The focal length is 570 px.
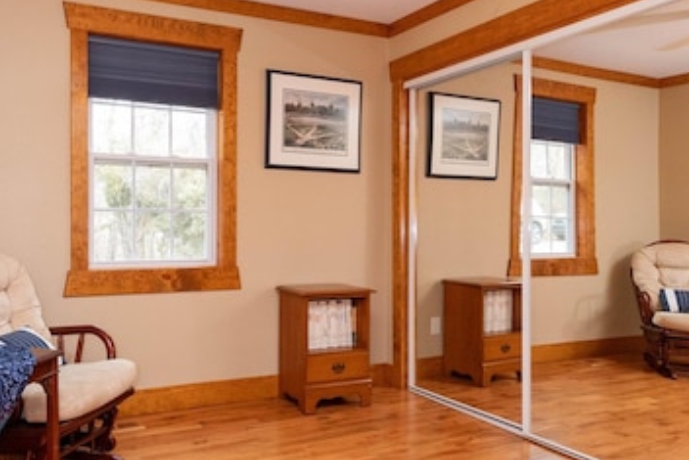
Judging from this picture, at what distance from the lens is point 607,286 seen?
3.56 m

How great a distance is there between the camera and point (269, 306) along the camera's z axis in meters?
3.76

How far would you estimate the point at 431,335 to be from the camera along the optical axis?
4.25 m

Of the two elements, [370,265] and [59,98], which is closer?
[59,98]

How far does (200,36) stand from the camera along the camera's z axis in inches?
138

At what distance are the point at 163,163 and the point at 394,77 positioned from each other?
1.79 metres

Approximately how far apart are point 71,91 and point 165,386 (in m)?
1.84

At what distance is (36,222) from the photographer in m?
2.99

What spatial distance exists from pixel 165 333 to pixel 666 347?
2.88 meters

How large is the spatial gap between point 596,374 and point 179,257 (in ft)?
8.72

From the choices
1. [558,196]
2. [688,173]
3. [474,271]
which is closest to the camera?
[688,173]

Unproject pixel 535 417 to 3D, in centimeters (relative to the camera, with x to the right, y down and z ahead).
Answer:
(105, 107, 347)

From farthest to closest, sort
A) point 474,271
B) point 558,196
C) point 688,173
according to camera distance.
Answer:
point 474,271, point 558,196, point 688,173

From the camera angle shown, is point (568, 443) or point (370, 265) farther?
point (370, 265)

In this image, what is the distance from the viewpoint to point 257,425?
10.5 ft

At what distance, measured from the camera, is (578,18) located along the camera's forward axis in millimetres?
3104

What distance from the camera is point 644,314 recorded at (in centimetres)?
348

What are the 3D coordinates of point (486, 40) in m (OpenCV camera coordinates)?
(0.78, -1.09, 3.54)

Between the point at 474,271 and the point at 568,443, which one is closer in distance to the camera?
the point at 568,443

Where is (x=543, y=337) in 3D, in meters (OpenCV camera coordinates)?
(1.10, 0.62, 3.51)

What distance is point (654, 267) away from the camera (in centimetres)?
325

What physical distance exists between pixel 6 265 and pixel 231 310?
1431 mm

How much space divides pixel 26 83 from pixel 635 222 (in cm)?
332
